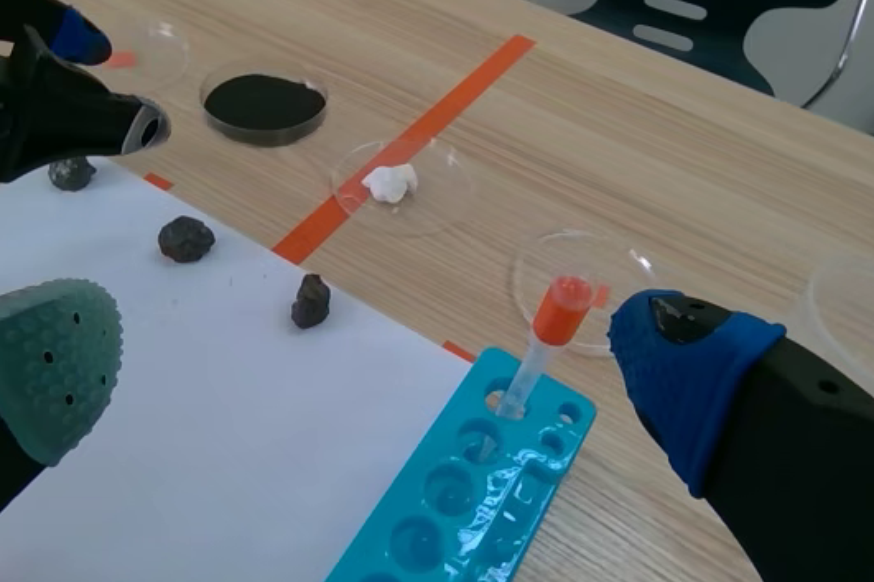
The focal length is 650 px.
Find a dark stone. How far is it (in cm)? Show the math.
Position in the image: (185, 240)
Endpoints: (168, 256), (202, 222)
Apparent size = sqrt((202 - 168)^2 + (256 - 222)^2) = 48 px
Real size: about 2.6 cm
Depth = focal length * real size / apparent size = 650 * 2.6 / 48 = 35.2 cm
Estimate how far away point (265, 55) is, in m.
0.496
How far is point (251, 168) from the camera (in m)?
0.415
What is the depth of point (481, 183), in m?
0.430
